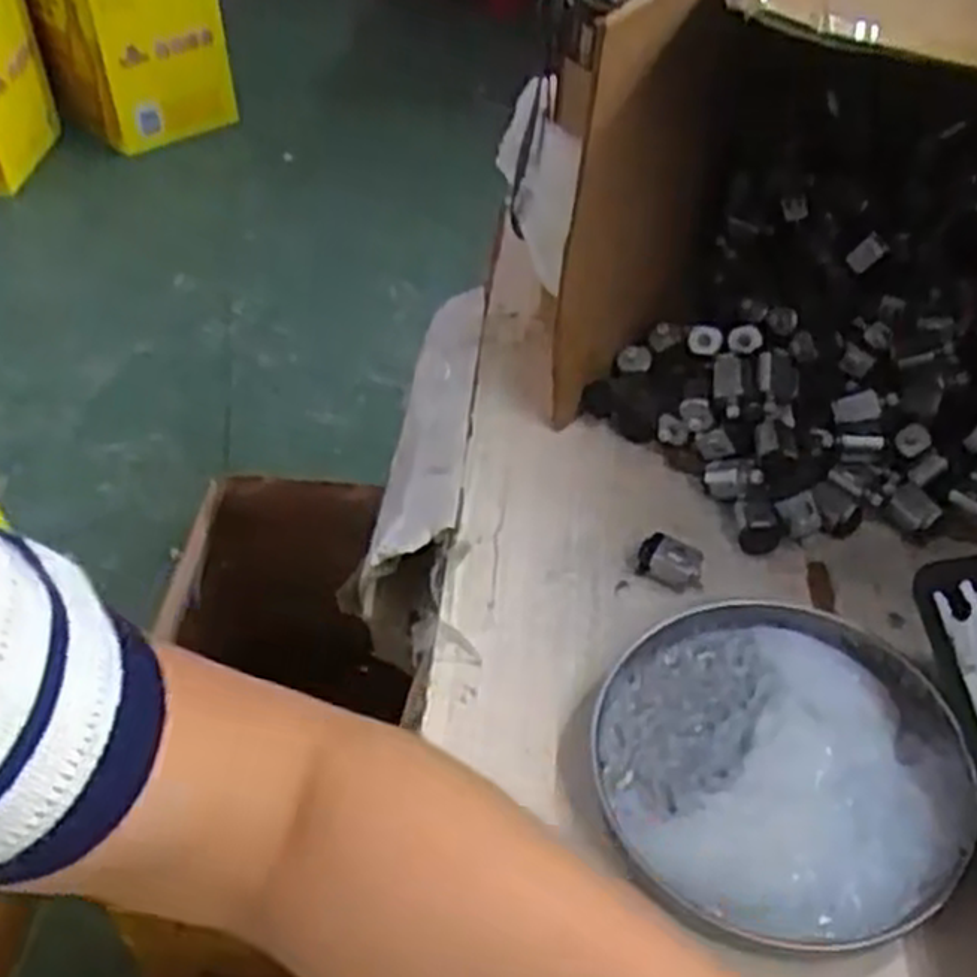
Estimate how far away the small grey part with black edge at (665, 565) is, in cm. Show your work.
Endpoints: (638, 548), (701, 576)
Actual size ~ 3.1 cm
Size in the image = sqrt((701 - 638)**2 + (576 - 548)**2) = 69 px
Focal length ~ 1070 px
Distance from the camera = focal length * actual size / size in the image = 1070 * 3.1 / 69 = 48.1 cm
